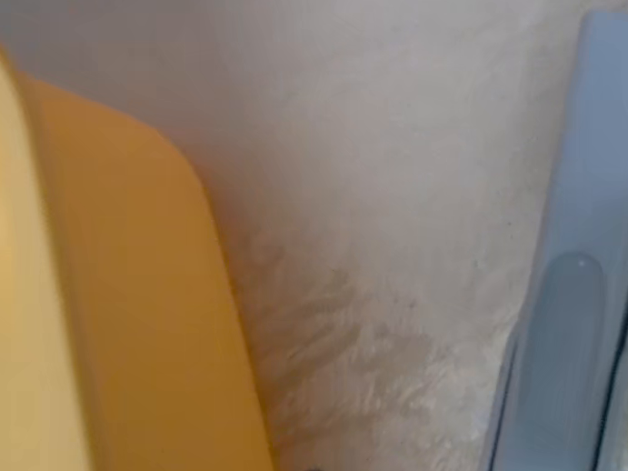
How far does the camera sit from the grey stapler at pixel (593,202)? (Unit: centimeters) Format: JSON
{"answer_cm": 11.4}
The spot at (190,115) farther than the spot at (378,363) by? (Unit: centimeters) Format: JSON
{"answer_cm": 4.2}
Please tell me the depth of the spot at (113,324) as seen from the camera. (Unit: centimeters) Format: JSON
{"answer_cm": 14.2}
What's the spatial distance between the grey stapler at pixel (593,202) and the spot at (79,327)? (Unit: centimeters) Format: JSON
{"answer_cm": 9.8}
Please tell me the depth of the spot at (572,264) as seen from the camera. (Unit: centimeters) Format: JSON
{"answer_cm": 11.7}
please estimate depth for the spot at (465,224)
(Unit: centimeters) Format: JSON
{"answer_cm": 16.5}
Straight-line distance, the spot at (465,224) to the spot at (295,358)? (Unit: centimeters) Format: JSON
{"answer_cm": 6.2}
